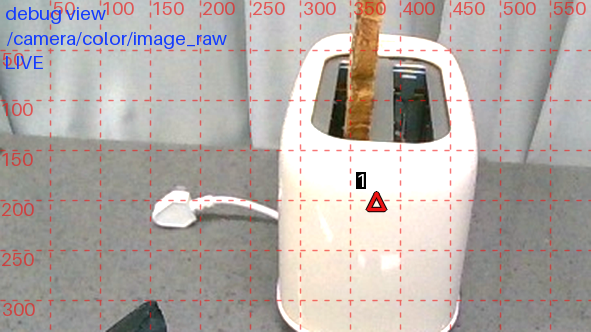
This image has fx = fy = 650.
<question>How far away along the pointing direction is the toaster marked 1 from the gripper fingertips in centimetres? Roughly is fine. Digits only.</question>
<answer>26</answer>
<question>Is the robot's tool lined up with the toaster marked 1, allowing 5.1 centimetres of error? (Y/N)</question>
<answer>N.</answer>
